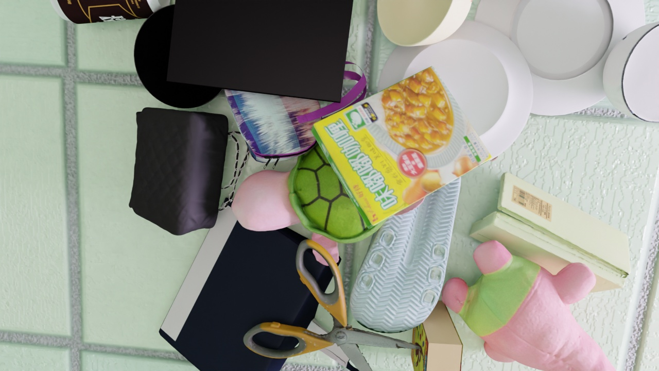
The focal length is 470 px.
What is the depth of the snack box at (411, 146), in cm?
54.2
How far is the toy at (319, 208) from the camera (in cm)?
58.9
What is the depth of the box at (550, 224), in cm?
61.8
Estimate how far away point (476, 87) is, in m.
0.576
